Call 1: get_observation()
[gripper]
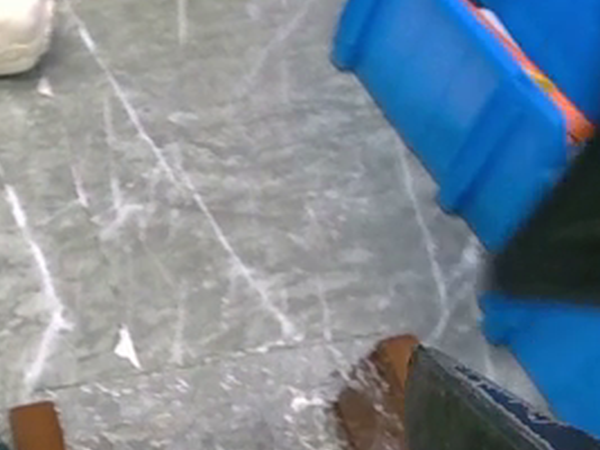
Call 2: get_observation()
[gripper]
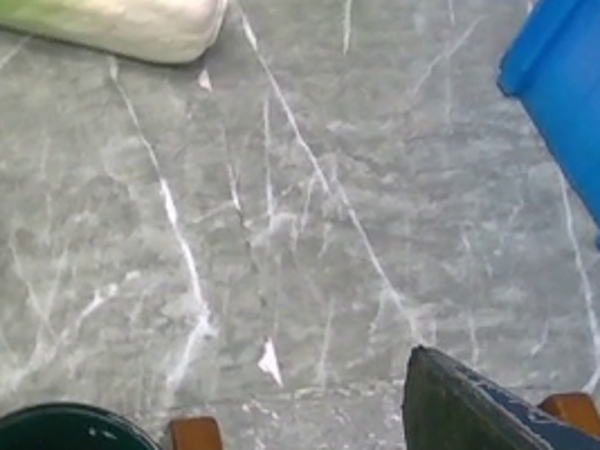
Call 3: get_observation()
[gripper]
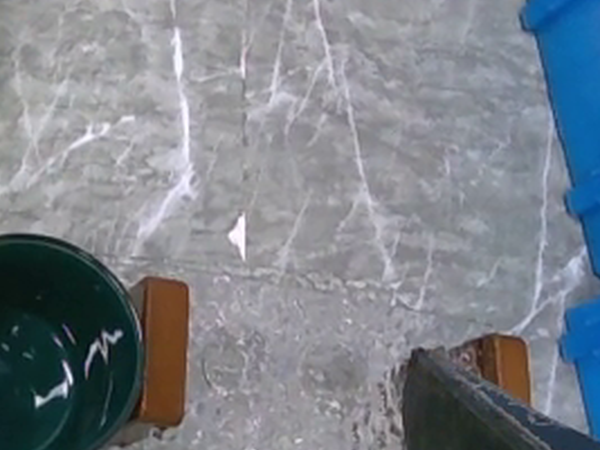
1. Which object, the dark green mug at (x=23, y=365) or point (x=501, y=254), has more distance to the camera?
point (x=501, y=254)
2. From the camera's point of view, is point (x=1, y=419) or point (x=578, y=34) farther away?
point (x=578, y=34)
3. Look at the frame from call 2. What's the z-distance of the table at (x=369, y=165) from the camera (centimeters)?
55.9
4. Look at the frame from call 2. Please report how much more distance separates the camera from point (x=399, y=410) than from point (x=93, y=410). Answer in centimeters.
14.5
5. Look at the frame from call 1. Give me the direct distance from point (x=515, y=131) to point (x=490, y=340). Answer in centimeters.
12.3
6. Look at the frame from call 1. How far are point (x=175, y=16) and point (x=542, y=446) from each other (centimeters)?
57.6
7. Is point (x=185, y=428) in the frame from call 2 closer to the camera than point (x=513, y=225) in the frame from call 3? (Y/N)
Y
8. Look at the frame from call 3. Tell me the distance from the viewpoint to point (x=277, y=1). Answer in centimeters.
54.0
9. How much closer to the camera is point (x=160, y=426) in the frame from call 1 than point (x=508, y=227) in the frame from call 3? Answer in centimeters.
12.5
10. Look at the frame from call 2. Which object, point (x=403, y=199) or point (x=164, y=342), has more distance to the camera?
point (x=403, y=199)
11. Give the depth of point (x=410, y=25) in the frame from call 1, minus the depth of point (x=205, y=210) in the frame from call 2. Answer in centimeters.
8.4
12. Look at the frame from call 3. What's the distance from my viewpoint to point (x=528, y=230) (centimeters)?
57.4
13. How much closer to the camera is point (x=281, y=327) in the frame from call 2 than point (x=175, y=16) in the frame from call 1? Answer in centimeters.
16.7
